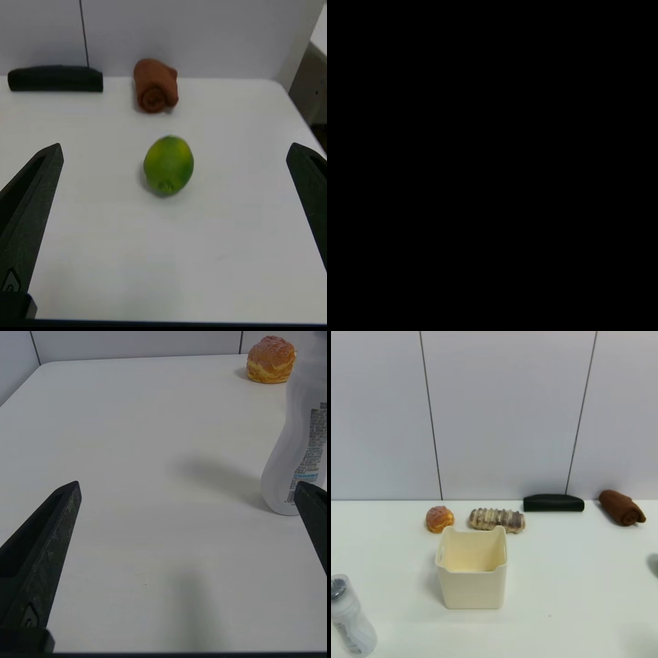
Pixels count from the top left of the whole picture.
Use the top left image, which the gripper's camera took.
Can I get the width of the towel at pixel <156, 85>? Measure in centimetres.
It measures about 7.3 centimetres.
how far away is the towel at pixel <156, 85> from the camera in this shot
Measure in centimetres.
The camera is 48.9 centimetres from the towel at pixel <156, 85>.
